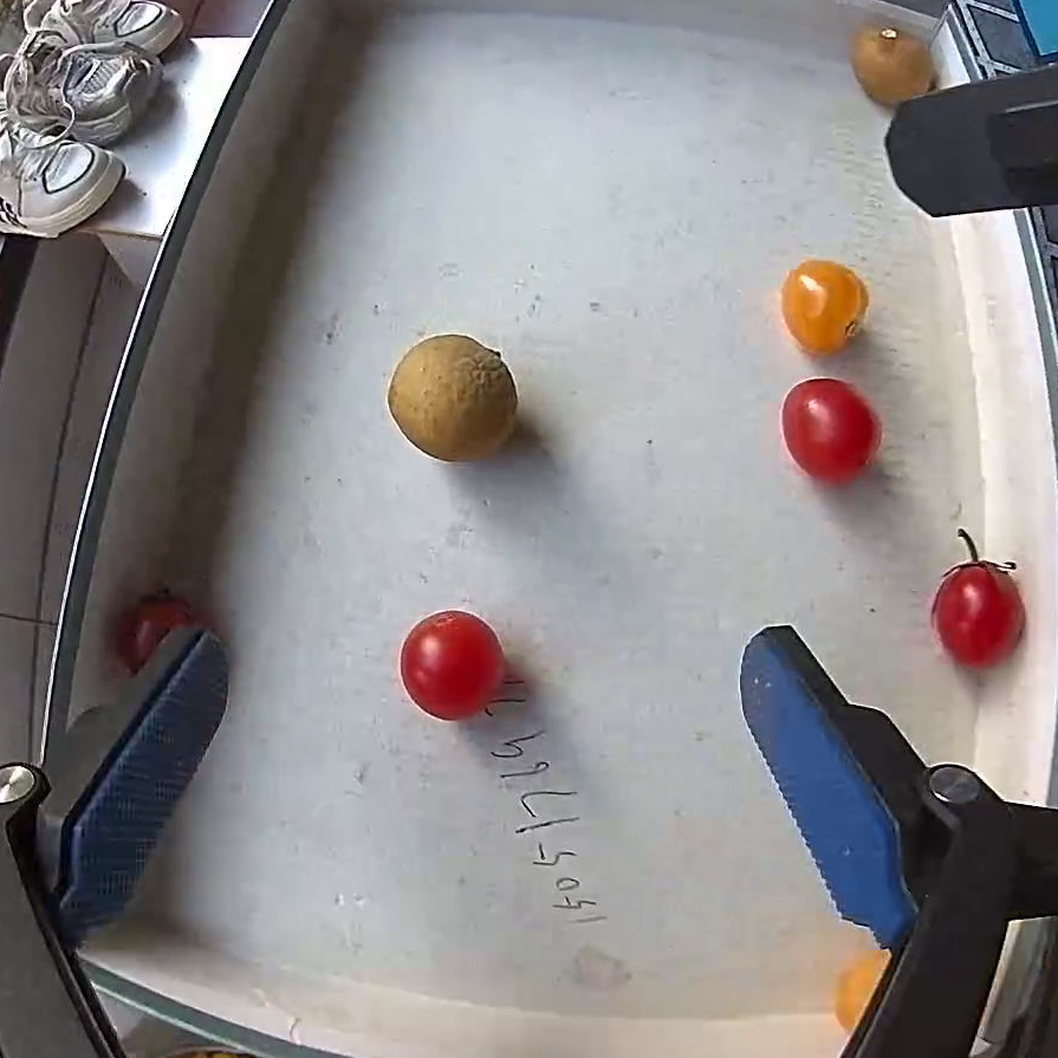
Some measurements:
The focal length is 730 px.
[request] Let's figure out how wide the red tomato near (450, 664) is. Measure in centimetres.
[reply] 2.1cm.
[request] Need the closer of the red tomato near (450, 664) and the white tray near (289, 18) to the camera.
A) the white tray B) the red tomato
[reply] B)
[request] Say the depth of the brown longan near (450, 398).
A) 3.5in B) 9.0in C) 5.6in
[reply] C)
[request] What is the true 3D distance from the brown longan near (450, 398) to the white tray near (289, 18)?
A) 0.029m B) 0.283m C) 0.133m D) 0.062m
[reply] C)
